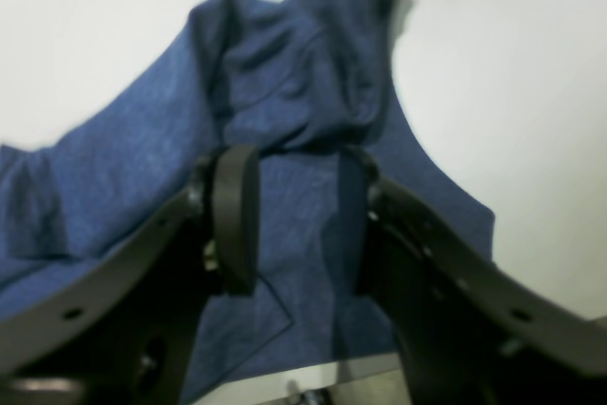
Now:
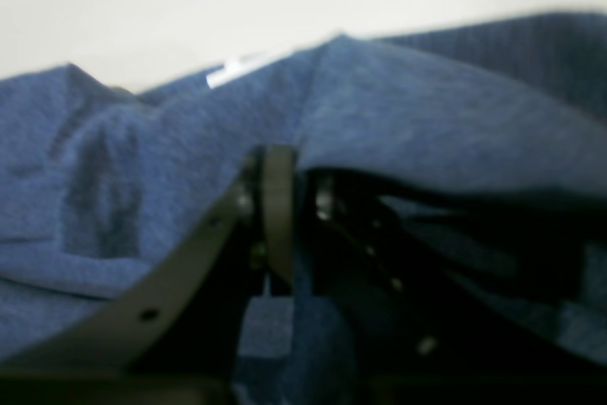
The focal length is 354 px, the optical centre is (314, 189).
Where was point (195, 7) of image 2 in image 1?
[84, 88]
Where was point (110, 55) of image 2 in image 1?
[38, 133]
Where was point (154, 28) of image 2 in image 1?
[62, 108]
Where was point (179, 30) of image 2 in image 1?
[77, 103]
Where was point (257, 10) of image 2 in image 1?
[118, 77]
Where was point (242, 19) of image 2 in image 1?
[111, 84]
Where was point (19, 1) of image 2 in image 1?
out of view
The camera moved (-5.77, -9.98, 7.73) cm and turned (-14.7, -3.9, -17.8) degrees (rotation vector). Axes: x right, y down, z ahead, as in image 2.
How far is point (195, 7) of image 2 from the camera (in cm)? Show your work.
Same point in image 1: (84, 88)
Lens distortion: small
With the camera's turn undone = (84, 88) rotated by (14.7, 3.9, 17.8) degrees = (147, -85)
Disparity in y = -85 - 7 = -92 px
Pixels from centre = -85 - 189 = -274 px
Depth = (focal length × move down - pixels from centre × move ahead) / disparity = (354 × (-9.98) - (-274) × 7.73) / (-92) = (-3532.92 - (-2118.02)) / (-92) = -1414.9 / (-92) = 15.4 cm
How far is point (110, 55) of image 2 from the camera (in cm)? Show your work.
Same point in image 1: (38, 133)
Lens distortion: small
With the camera's turn undone = (38, 133) rotated by (14.7, 3.9, 17.8) degrees = (93, -46)
Disparity in y = -46 - 55 = -101 px
Pixels from centre = -46 - 189 = -235 px
Depth = (focal length × move down - pixels from centre × move ahead) / disparity = (354 × (-9.98) - (-235) × 7.73) / (-101) = (-3532.92 - (-1816.55)) / (-101) = -1716.37 / (-101) = 17.0 cm
